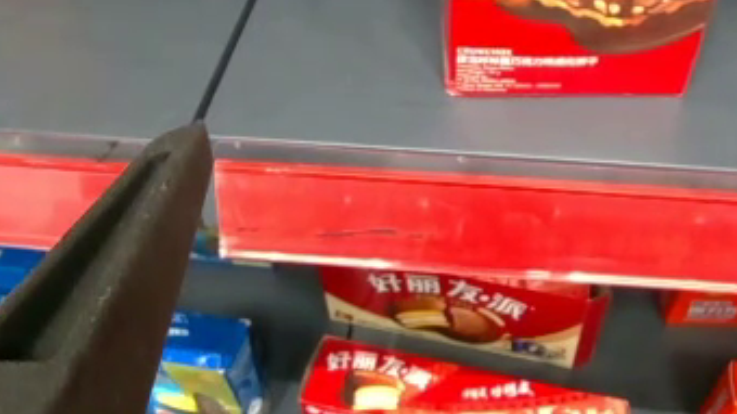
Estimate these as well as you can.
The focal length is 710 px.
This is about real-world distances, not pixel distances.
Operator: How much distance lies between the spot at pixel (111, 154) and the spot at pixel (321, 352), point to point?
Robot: Approximately 0.305 metres.
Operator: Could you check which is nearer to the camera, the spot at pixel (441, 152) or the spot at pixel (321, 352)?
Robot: The spot at pixel (441, 152).
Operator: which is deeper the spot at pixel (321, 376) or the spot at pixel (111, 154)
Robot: The spot at pixel (321, 376).
